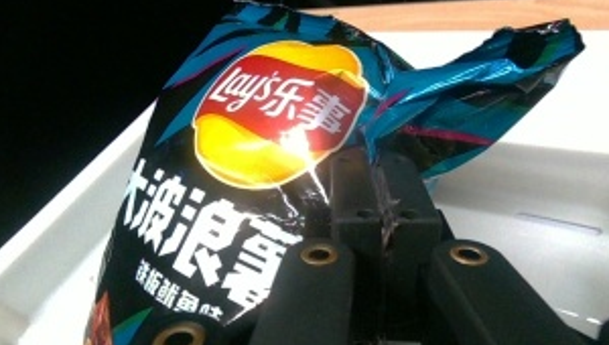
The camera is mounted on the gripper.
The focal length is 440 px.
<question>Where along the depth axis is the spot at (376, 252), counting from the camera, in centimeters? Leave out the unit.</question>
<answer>7.9</answer>
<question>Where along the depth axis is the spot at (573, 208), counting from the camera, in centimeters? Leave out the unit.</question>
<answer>18.8</answer>
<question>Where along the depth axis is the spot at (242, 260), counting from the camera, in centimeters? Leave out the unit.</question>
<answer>10.4</answer>
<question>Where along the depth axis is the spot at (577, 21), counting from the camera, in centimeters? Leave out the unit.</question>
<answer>31.1</answer>
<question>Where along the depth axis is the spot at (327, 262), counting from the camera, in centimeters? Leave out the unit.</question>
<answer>7.2</answer>
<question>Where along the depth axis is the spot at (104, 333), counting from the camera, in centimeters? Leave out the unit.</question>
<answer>12.2</answer>
